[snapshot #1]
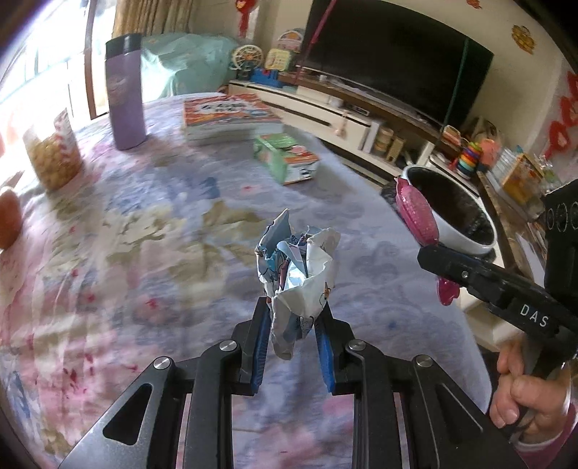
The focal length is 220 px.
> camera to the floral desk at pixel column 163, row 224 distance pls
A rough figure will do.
20 centimetres
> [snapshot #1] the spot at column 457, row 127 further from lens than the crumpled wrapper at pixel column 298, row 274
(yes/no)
Yes
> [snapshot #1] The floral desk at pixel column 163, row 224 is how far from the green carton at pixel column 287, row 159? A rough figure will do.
16 centimetres
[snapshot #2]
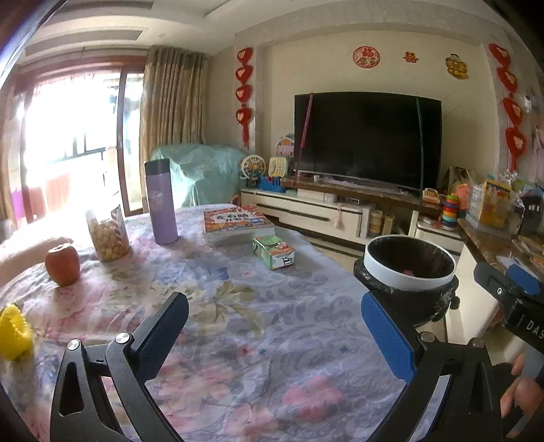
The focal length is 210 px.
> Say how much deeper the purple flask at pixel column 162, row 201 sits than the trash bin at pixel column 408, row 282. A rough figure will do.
14 centimetres
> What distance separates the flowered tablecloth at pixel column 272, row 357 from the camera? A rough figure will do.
20 centimetres
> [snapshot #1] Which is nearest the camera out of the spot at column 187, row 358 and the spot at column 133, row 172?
The spot at column 187, row 358
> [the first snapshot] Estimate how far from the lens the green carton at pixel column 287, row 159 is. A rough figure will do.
25 centimetres
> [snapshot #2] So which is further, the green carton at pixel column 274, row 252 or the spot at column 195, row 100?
The spot at column 195, row 100
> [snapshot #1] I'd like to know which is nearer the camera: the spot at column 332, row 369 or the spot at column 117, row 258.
The spot at column 332, row 369
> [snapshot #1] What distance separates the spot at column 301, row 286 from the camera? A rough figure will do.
9 centimetres
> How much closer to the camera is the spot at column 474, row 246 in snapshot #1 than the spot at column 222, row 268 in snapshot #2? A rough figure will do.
14 centimetres
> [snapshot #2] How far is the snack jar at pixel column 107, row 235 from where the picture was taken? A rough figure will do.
35 centimetres
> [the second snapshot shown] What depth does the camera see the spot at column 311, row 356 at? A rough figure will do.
20 centimetres
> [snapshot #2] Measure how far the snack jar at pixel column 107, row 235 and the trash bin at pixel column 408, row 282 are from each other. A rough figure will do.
58 centimetres
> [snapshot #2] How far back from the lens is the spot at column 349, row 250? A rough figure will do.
145 centimetres
